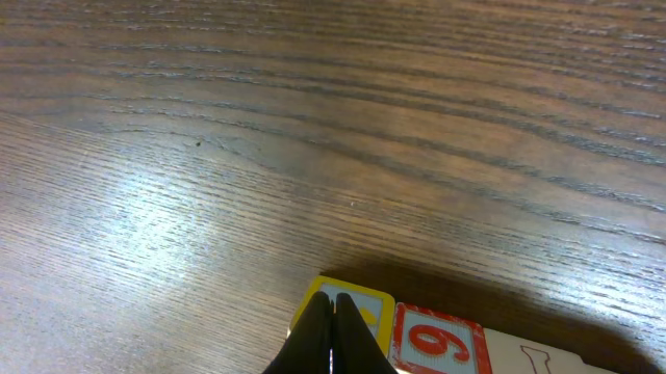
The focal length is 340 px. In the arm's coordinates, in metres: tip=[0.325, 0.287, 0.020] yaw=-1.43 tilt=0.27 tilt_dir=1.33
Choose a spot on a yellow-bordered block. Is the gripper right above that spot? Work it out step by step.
Yellow-bordered block: pixel (376, 302)
Going straight down, the gripper lands at: (349, 259)
Offset right in the image ≈ 0.012 m
Offset up in the image ≈ -0.011 m
Image right, in the arm's axes = (cos(yaw), sin(yaw)) = (cos(-1.43), sin(-1.43)) = (0.140, -0.990)
Image up, in the arm's axes = (-sin(yaw), cos(yaw)) = (0.990, 0.140)
Move = offset right × image right + offset up × image up = 0.012 × (0.140, -0.990) + (-0.011) × (0.990, 0.140) = (-0.009, -0.013) m
Goal = tip + move = (0.325, 0.287) + (-0.009, -0.013) = (0.316, 0.274) m
Distance to move = √((-0.009)² + (-0.013)²) = 0.016 m
Lined up (within 0.02 m)? 0.016 < 0.02, so yes
